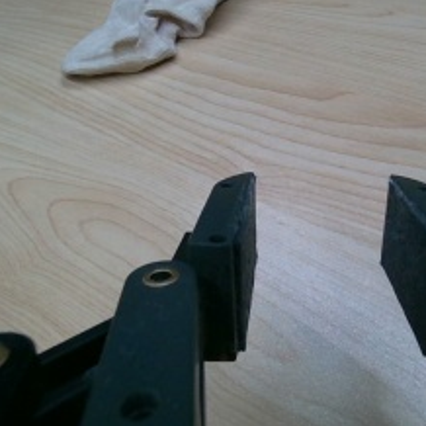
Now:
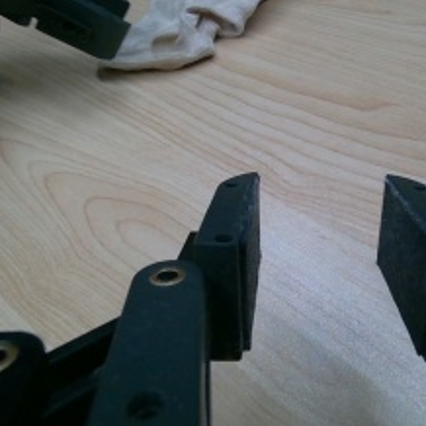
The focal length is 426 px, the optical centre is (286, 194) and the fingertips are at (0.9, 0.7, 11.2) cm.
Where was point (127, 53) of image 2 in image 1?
[89, 59]
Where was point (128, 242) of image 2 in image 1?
[91, 240]
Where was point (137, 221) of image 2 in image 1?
[100, 220]
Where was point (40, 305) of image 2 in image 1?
[4, 306]
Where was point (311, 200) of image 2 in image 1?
[268, 188]
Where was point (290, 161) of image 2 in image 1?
[249, 153]
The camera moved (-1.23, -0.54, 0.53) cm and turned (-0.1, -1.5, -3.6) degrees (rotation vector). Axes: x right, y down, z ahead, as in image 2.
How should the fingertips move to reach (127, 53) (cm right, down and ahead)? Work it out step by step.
Match in image 1: (89, 59)
Lens distortion: small, but the point shifts too little to triangulate reliably
Depth by eye ≈ 24.8 cm
Right of the camera = (x − centre x) × depth ÷ focal length = (127 − 286) × 24.8 ÷ 426 = -9.3 cm
Down from the camera = (y − centre y) × depth ÷ focal length = (53 − 194) × 24.8 ÷ 426 = -8.2 cm
From the fingertips = (right, down, depth) − fingertips = (-9.3, -8.2, 24.8) − (0.9, 0.7, 11.2) = (-10.2, -8.9, 13.6) cm
Between the fingers? no
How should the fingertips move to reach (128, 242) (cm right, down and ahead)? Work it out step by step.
Match in image 1: (91, 240)
Lens distortion: small
Without the rotation = (91, 240) rotated by (0.1, 1.5, 3.6) degrees = (102, 227)
Parallax in x = 102 − 128 = -26 px
Pixels from centre = 102 − 286 = -184 px
Depth = (focal length × move right − pixels from centre × move ahead) ÷ parallax = (426 × (-1.23) − (-184) × 0.53) ÷ (-26) = (-523.98 − (-97.52)) ÷ (-26) = -426.46 ÷ (-26) = 16.4 cm
Right of the camera = (x − centre x) × depth ÷ focal length = (128 − 286) × 16.4 ÷ 426 = -6.1 cm
Down from the camera = (y − centre y) × depth ÷ focal length = (242 − 194) × 16.4 ÷ 426 = 1.8 cm
From the fingertips = (right, down, depth) − fingertips = (-6.1, 1.8, 16.4) − (0.9, 0.7, 11.2) = (-7.0, 1.1, 5.2) cm
Between the fingers? no
